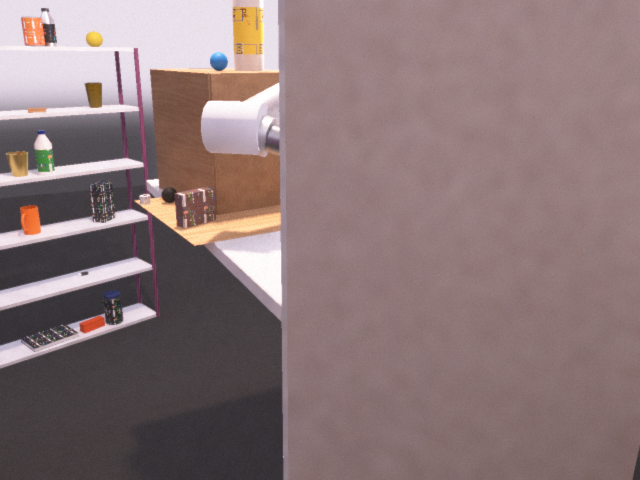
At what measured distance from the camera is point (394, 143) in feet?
2.747

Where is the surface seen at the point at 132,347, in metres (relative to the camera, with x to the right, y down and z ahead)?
(-0.841, 0.482, 2.588)

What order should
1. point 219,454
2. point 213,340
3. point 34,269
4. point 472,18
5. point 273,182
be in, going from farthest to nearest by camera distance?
point 34,269 > point 213,340 > point 219,454 > point 273,182 > point 472,18

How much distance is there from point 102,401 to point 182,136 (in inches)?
49.25

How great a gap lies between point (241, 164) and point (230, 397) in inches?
46.31

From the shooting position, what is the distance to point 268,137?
44.52 inches

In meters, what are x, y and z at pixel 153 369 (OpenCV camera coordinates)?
(-0.696, 0.541, 2.411)

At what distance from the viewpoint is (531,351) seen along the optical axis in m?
1.120

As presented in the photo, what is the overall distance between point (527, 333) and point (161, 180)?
3.376ft

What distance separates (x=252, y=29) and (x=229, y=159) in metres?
0.346

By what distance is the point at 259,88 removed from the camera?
133.7cm

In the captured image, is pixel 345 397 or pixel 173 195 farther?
pixel 173 195

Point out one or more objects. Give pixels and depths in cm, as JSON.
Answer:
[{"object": "box", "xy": [195, 207], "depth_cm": 126.3}]

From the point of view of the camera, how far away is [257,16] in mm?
1421

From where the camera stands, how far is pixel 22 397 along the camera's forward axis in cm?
220.7

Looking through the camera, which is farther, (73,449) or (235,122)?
(73,449)

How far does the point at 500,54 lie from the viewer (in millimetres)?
881

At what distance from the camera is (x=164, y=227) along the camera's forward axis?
4355 millimetres
